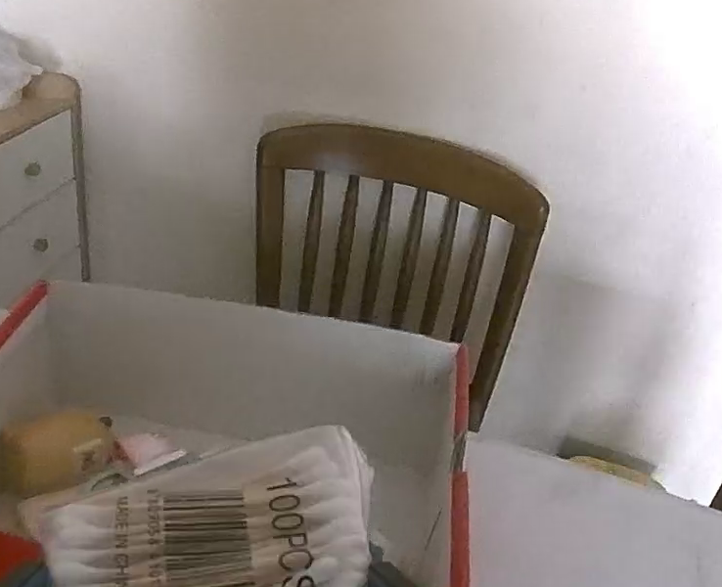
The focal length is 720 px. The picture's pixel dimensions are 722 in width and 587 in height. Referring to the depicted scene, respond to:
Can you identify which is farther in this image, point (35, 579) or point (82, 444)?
point (82, 444)

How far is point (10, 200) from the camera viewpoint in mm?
1007

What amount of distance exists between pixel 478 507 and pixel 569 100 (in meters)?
0.743

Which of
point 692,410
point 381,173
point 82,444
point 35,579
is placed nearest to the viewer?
point 35,579

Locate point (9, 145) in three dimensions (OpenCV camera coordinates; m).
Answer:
(-0.510, -0.237, 0.983)

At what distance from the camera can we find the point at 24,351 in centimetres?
42.3

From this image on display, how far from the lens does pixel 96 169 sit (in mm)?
1223

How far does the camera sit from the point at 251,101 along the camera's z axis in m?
1.123

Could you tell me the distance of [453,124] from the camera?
1084 mm

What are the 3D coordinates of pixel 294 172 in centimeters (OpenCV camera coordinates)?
(-10.0, -19.3, 114.9)

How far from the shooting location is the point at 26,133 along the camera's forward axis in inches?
40.28

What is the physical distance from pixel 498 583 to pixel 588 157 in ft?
2.617

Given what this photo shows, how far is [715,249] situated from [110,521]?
3.748 feet

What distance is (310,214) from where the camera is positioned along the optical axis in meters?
1.171

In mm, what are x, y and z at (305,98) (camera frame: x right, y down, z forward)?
(-77, -305, 1110)

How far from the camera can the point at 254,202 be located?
3.946 ft

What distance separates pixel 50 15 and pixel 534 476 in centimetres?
106.3

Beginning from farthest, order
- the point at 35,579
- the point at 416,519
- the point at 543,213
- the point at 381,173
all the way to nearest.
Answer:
the point at 381,173
the point at 543,213
the point at 416,519
the point at 35,579

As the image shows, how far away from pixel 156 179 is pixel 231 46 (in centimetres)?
27.7

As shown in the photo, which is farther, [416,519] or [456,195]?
[456,195]

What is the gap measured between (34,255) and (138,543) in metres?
1.099

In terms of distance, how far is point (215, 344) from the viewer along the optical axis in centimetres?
45.6

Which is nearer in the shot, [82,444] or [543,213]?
[82,444]
